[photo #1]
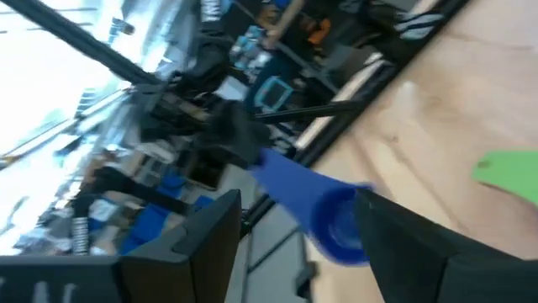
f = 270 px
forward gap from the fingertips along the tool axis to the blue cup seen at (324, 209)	4.2 cm.
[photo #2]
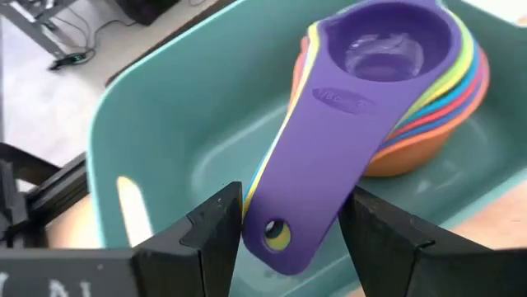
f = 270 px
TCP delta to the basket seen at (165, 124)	Left: 8.2 cm, up: 0.9 cm, forward: 8.8 cm.
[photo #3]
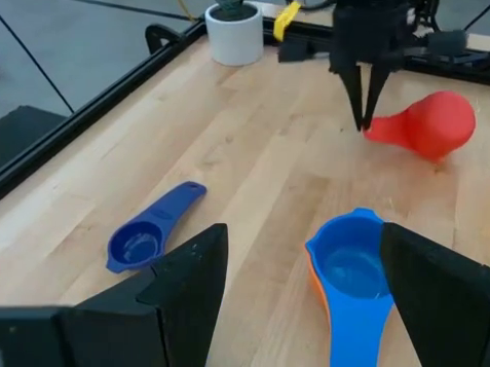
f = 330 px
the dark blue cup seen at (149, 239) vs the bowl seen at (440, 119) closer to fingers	The dark blue cup.
